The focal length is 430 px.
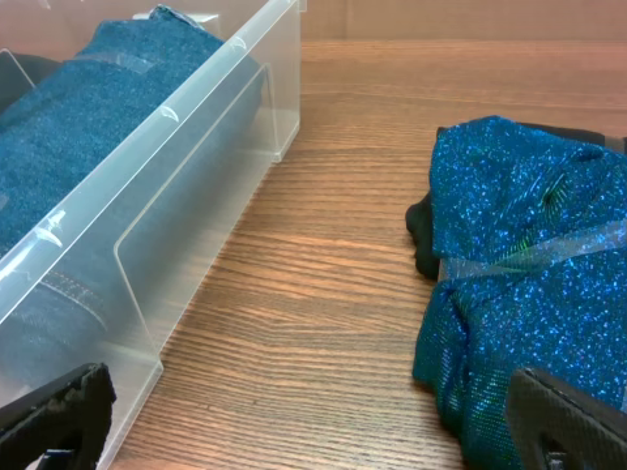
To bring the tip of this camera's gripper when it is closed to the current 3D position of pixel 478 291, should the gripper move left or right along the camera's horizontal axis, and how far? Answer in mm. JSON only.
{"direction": "right", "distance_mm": 77}

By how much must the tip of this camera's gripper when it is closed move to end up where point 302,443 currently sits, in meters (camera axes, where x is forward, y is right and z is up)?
(0.119, -0.004, -0.071)

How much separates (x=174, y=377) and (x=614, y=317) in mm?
220

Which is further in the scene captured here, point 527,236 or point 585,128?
point 585,128

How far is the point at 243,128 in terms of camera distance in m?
0.284

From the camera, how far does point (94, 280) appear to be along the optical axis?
167mm

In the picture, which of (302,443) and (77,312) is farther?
(302,443)

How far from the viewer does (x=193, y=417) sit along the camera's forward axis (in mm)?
227

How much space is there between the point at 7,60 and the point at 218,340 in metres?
0.326

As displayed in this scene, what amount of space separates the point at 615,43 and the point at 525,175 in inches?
17.18

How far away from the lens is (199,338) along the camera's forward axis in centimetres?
26.1

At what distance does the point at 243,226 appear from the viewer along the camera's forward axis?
1.074 feet

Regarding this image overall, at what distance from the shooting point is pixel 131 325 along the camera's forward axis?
20.6 cm

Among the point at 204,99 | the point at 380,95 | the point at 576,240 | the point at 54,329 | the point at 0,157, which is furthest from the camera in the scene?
the point at 380,95

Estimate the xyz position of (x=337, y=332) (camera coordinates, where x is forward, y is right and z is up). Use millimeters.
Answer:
(257, 15, -59)

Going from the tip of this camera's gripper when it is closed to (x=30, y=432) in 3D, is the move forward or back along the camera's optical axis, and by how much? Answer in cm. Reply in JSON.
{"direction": "back", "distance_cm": 2.7}

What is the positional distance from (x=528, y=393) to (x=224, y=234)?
0.246m

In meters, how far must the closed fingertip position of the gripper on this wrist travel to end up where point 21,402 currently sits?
0.054

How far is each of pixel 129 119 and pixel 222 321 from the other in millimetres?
162

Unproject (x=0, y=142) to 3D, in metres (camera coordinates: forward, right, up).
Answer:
(0.298, -0.224, 0.066)

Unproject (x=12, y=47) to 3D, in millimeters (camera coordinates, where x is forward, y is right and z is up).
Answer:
(372, -270, 168)

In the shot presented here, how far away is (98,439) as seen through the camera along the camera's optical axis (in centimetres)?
9.0

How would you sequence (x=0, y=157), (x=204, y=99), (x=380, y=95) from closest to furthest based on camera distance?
(x=204, y=99) → (x=0, y=157) → (x=380, y=95)

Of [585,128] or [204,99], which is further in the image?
[585,128]

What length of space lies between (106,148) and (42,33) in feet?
0.667

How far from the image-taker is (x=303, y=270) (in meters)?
0.293

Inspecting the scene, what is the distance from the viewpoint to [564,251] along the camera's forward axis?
0.608 ft
